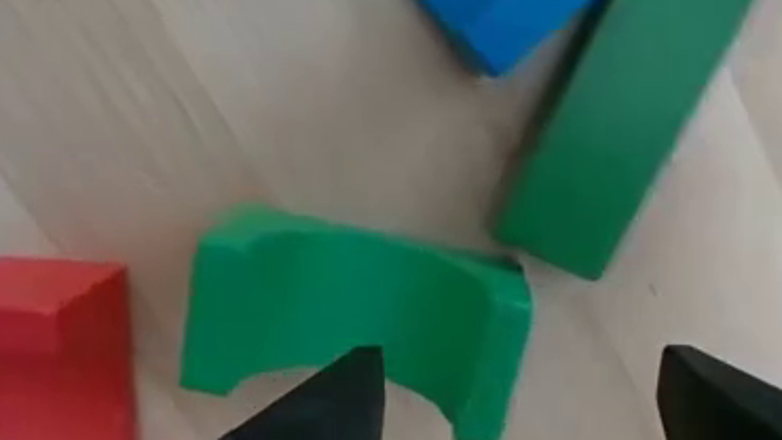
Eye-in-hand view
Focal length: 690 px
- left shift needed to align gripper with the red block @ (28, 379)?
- Yes
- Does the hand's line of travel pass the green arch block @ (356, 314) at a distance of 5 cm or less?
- Yes
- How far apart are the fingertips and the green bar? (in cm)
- 6.0 cm, roughly.
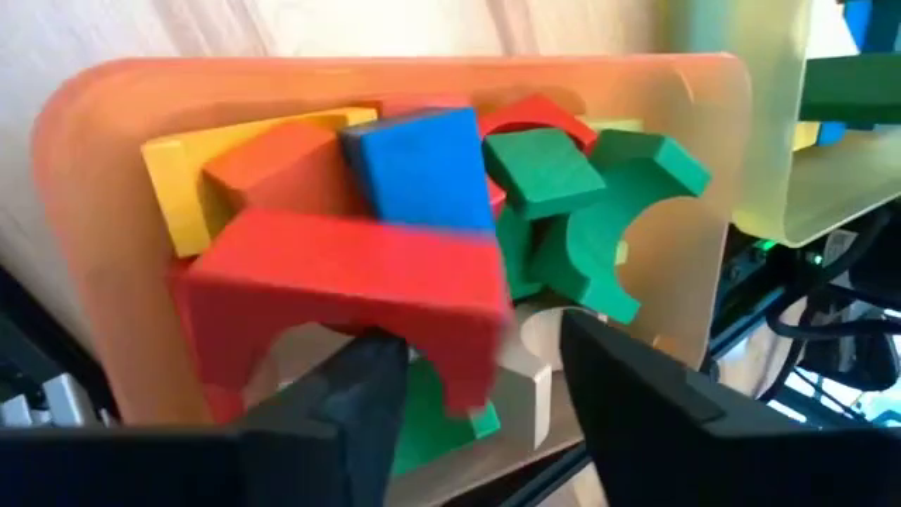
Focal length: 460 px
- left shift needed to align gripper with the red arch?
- Yes
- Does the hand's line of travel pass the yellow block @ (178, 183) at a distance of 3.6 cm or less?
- No
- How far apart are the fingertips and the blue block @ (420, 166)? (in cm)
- 4.2 cm, roughly.
